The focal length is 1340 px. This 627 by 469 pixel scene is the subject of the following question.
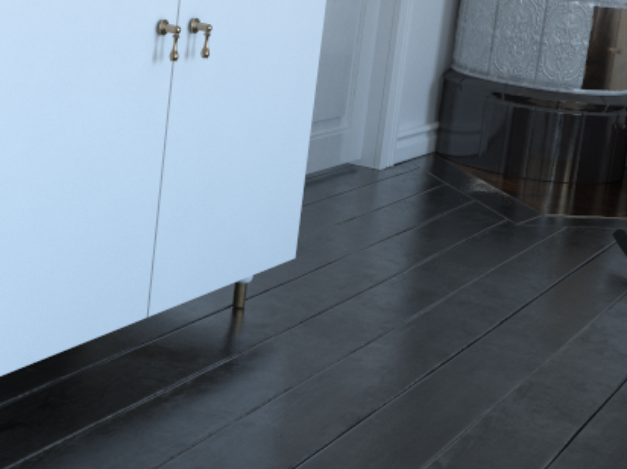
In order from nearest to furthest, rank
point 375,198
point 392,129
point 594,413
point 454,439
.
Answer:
point 454,439 < point 594,413 < point 375,198 < point 392,129

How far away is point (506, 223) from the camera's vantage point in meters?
4.19

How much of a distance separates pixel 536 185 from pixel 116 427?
9.21ft

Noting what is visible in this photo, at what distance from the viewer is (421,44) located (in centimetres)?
497

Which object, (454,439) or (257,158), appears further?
(257,158)

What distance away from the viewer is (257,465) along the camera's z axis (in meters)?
2.25

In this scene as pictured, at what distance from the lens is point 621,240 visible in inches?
152

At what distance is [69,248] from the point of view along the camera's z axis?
226cm

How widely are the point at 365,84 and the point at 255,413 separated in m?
2.43

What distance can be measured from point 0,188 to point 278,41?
0.88 m

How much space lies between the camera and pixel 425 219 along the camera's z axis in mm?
4126

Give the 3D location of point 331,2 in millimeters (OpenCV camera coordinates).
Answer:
(60, -761, 4335)

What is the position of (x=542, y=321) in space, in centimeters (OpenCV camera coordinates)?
(55, 21, 323)

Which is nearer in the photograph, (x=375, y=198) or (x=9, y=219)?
(x=9, y=219)

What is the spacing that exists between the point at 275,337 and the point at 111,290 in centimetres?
56

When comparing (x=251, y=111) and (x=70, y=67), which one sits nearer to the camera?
(x=70, y=67)

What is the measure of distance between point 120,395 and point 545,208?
233 cm

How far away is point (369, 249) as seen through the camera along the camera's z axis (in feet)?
12.1

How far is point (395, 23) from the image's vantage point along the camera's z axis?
15.3 feet

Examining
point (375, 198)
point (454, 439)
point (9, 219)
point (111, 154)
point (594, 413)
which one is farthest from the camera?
point (375, 198)

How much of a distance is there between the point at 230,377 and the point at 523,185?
2.42 metres

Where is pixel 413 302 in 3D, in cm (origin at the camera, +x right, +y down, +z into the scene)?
(24, 16, 325)

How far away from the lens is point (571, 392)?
2773 mm
